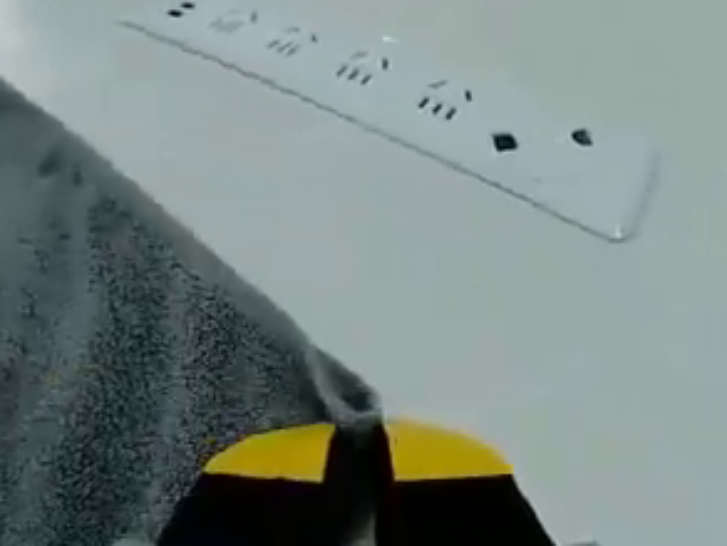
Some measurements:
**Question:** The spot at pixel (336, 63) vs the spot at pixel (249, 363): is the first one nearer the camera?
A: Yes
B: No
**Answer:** B

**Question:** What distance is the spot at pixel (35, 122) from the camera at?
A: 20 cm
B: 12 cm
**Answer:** A

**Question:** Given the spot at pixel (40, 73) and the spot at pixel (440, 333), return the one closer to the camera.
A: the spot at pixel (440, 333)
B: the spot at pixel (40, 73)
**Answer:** A

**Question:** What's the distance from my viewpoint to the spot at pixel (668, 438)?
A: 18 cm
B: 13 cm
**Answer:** B

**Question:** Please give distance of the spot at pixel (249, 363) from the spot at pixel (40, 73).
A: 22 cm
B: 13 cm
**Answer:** A

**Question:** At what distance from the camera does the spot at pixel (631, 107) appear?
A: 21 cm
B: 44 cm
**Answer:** A

